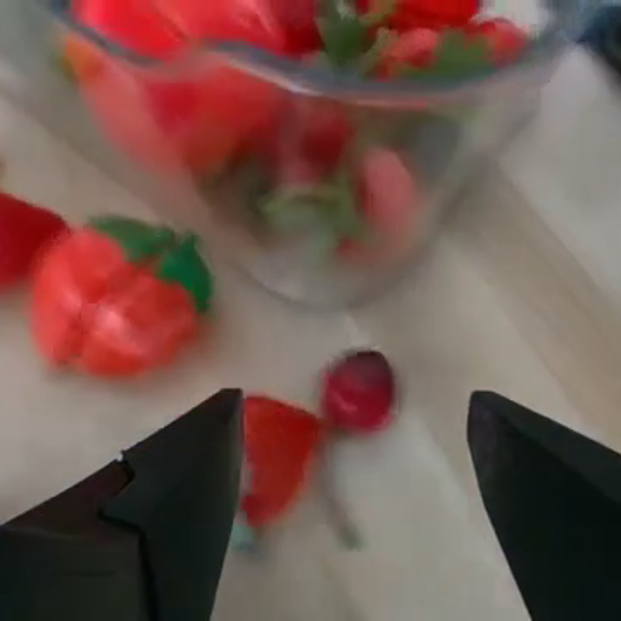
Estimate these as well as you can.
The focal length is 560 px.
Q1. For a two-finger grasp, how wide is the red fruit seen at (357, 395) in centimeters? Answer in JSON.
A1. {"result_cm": 1.9}

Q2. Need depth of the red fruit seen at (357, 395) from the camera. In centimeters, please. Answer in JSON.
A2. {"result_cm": 14.7}

